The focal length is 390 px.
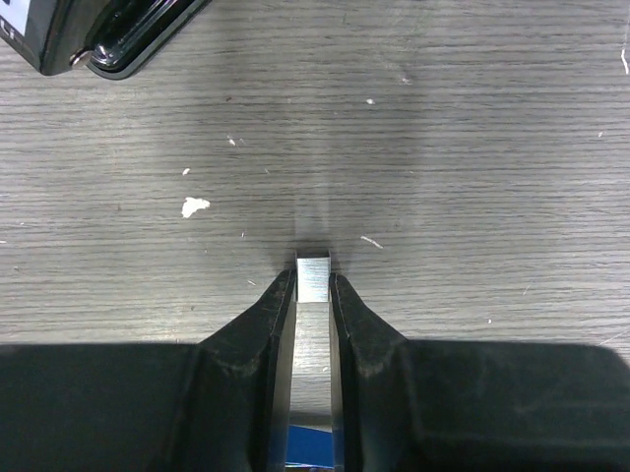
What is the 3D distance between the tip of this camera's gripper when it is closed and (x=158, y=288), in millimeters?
59

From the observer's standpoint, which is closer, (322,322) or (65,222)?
(65,222)

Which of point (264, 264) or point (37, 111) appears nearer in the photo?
point (37, 111)

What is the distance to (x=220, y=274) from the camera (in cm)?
14.8

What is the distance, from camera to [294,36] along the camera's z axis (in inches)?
4.23

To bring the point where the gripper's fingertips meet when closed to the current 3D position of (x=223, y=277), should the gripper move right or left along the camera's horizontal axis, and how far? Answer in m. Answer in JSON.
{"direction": "left", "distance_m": 0.033}

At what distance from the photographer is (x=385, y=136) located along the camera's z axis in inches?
4.87

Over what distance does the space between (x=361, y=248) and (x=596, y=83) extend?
91 mm

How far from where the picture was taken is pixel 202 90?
114mm

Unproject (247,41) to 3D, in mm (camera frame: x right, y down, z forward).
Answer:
(-19, -55, 108)

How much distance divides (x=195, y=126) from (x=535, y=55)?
104 mm

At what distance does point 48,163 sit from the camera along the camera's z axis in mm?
122

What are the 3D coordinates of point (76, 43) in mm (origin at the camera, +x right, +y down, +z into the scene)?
(-49, -40, 79)

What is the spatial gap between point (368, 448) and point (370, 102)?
95 mm

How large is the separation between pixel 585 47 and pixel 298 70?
0.085 meters

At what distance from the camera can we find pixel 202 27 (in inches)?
4.14

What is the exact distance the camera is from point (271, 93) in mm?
115

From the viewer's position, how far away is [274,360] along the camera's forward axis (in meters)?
0.074

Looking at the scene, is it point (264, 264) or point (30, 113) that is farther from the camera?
point (264, 264)

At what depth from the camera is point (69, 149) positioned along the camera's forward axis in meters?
0.120

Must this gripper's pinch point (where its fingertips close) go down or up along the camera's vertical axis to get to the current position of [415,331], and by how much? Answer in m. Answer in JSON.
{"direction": "down", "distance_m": 0.024}

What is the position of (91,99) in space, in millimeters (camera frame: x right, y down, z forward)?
(-66, -41, 113)

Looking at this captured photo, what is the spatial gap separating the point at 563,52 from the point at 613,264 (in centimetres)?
9.2

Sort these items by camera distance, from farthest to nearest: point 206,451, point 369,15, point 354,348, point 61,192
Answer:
1. point 61,192
2. point 369,15
3. point 354,348
4. point 206,451

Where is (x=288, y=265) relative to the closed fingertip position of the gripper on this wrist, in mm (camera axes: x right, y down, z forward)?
(-8, -7, -2)

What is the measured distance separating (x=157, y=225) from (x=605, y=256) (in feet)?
0.571

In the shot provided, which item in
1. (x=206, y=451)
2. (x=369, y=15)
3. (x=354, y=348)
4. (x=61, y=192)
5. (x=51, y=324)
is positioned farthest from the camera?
(x=51, y=324)
